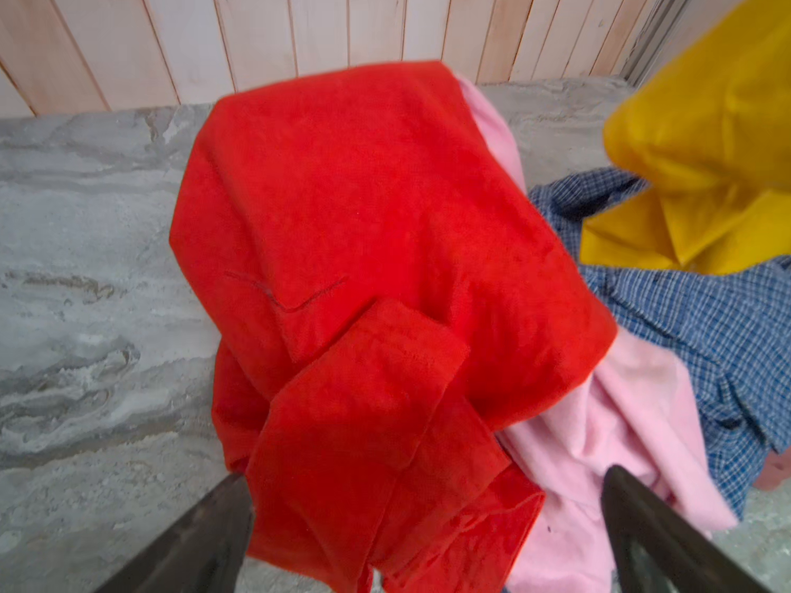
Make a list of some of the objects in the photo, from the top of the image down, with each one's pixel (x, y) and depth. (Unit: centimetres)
- pink cloth: [500, 142]; 23.7 cm
- red cloth: [384, 300]; 17.1 cm
- pink cloth: [636, 411]; 16.0 cm

